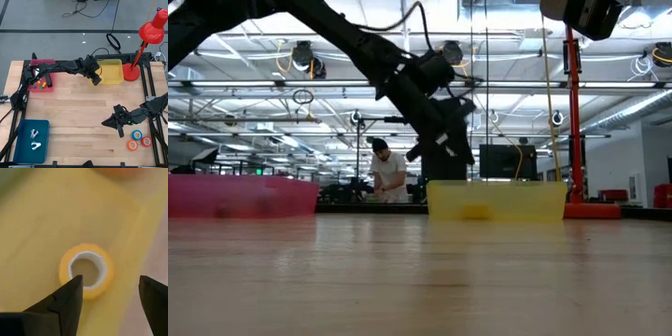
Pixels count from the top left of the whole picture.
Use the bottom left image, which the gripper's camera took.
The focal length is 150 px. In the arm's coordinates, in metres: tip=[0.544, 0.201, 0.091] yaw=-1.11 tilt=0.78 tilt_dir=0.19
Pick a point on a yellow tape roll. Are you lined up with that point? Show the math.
Yellow tape roll: at (85, 268)
Spot straight below the gripper: (92, 291)
Error right in the picture ≈ -0.003 m
Error up in the picture ≈ 0.032 m
Picture right, in the arm's axes = (cos(yaw), sin(yaw)) = (cos(-1.11), sin(-1.11)) = (0.445, -0.896)
Picture up, in the arm's axes = (-sin(yaw), cos(yaw)) = (0.896, 0.445)
Move = error right × picture right + error up × picture up = -0.003 × (0.445, -0.896) + 0.032 × (0.896, 0.445) = (0.027, 0.017) m
New position = tip + move = (0.544, 0.201) + (0.027, 0.017) = (0.571, 0.218) m
Length of the move = √(0.027² + 0.017²) = 0.032 m
Lined up (within 0.02 m)? 0.032 ≥ 0.02, so no
